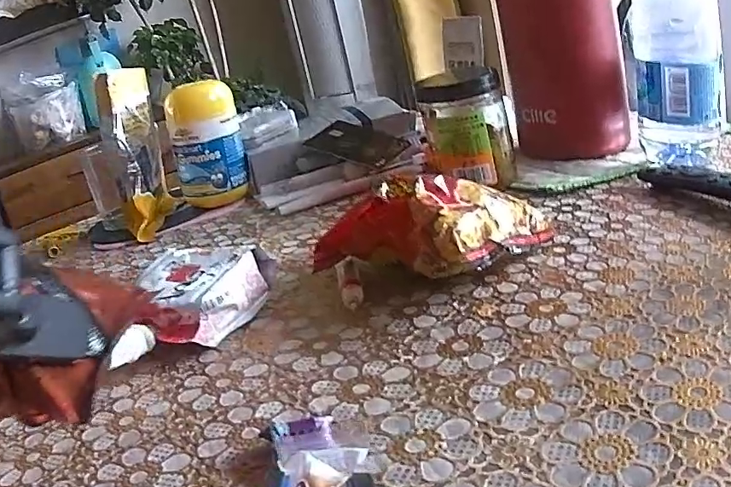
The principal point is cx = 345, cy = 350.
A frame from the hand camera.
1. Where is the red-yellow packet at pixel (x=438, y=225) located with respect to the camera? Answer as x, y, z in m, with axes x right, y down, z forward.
(0.051, -0.050, 0.273)
